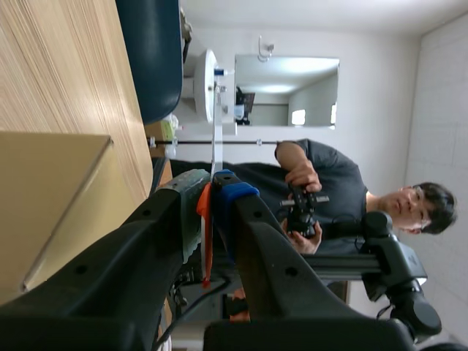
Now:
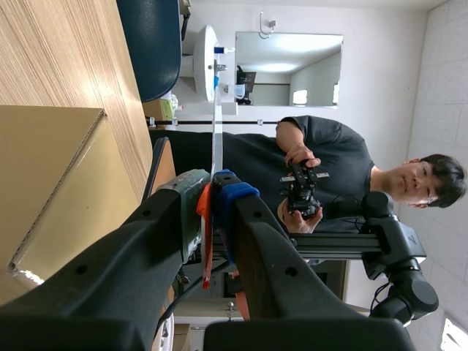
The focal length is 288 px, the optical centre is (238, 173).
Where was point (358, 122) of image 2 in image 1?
[356, 142]
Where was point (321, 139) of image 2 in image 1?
[320, 162]
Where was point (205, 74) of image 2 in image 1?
[205, 96]
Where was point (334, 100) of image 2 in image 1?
[332, 120]
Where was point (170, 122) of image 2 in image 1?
[170, 142]
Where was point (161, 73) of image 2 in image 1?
[163, 95]
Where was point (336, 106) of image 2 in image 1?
[334, 126]
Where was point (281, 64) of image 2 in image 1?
[279, 85]
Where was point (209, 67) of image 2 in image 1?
[209, 89]
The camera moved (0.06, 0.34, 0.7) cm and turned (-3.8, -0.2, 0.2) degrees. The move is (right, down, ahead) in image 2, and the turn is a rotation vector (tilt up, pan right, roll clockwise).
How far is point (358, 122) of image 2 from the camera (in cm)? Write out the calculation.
Match in image 1: (356, 142)
Lens distortion: small
Corrected for the turn = (356, 142) rotated by (3.8, 0.2, -0.2) degrees = (358, 122)
Shift in x = 358 - 358 = 0 px, too small to triangulate
Depth ~ 260.1 cm
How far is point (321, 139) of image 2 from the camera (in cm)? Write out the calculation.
Match in image 1: (320, 162)
Lens distortion: small
Corrected for the turn = (320, 162) rotated by (3.8, 0.2, -0.2) degrees = (321, 142)
Shift in y = 142 - 139 = 3 px, too small to triangulate
Depth ~ 100.3 cm
